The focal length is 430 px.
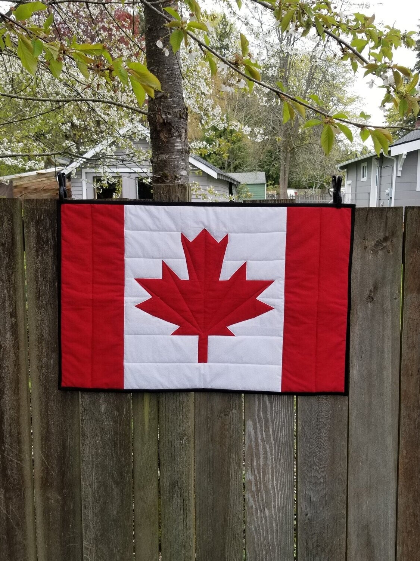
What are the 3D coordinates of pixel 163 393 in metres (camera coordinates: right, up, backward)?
(-0.19, -0.46, -1.76)

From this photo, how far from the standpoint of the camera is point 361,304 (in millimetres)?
1697

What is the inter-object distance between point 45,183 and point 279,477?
554cm

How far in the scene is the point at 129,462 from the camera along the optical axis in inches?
70.1

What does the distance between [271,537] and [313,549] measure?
0.58ft

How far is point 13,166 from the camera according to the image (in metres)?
10.6

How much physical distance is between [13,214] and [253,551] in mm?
1666

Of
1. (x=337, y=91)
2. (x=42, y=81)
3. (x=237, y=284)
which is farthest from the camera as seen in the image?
(x=337, y=91)

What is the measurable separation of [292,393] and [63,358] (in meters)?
0.93

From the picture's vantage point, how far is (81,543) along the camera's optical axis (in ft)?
5.91

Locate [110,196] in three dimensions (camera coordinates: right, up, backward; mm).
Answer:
(-2955, 2474, -12820)

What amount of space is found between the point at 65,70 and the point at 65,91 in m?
0.75

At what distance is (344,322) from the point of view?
5.55 feet

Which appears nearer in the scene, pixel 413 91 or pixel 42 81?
pixel 413 91

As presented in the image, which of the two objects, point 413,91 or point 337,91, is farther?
point 337,91

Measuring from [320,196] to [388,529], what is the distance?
25.6 metres

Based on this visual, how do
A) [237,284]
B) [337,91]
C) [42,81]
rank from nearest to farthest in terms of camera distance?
[237,284] < [42,81] < [337,91]

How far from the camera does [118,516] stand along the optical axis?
5.88 feet

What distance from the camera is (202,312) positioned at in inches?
66.5

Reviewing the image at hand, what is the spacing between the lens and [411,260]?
1671 mm

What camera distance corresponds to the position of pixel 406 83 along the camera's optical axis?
8.34 feet

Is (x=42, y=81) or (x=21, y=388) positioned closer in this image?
(x=21, y=388)

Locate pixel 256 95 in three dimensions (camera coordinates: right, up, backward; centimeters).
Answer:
(198, 787, -1847)
